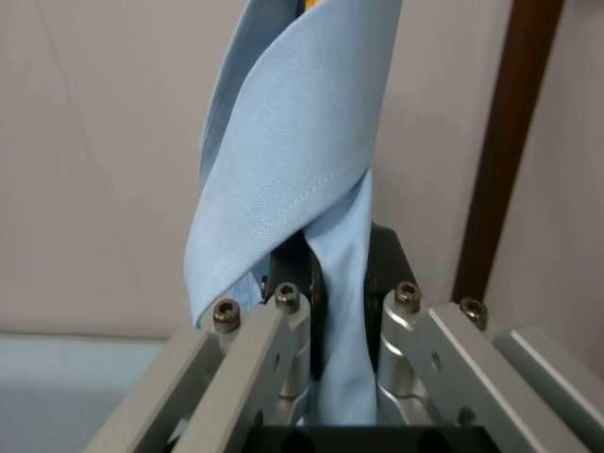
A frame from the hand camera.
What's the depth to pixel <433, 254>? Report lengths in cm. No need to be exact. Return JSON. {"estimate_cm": 58}
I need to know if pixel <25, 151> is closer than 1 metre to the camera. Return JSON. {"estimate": true}
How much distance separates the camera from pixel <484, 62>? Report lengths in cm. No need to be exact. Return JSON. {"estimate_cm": 45}
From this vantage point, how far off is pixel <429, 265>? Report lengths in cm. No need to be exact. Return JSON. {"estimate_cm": 59}
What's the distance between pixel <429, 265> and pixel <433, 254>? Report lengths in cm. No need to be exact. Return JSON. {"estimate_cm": 2}
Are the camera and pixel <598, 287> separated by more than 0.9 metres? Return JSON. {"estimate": false}
